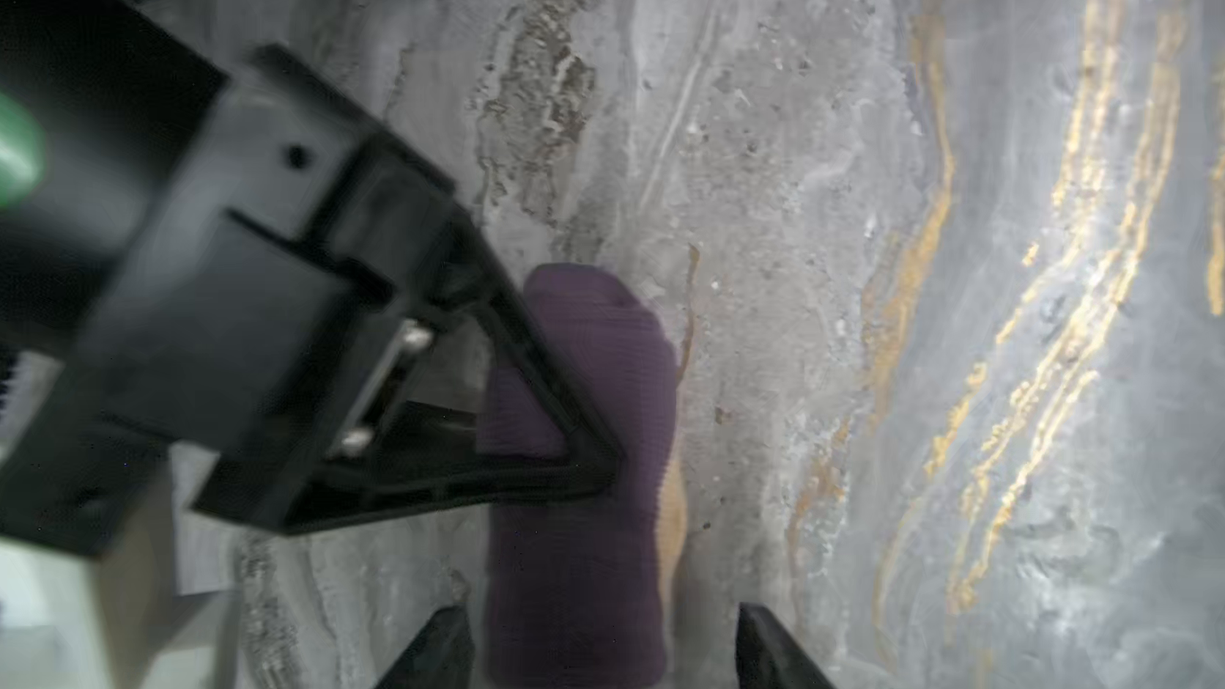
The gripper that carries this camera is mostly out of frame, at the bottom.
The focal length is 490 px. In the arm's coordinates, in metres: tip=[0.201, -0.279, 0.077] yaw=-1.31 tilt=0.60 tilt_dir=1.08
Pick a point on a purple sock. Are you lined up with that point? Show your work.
Purple sock: at (582, 554)
Going straight down, the gripper lands at: (699, 518)
Gap right in the image ~ -0.020 m
Gap up in the image ~ 0.001 m
Image right, in the arm's axes = (cos(yaw), sin(yaw)) = (cos(-1.31), sin(-1.31)) = (0.258, -0.966)
Image up, in the arm's axes = (-sin(yaw), cos(yaw)) = (0.966, 0.258)
Move = gap right * image right + gap up * image up = -0.020 * (0.258, -0.966) + 0.001 * (0.966, 0.258) = (-0.004, 0.020) m
Target = tip + move = (0.201, -0.279) + (-0.004, 0.020) = (0.197, -0.259) m
Length of the move = sqrt((-0.004)**2 + 0.020**2) = 0.02040 m
Lined up (within 0.02 m)? 0.02040 >= 0.02, so no
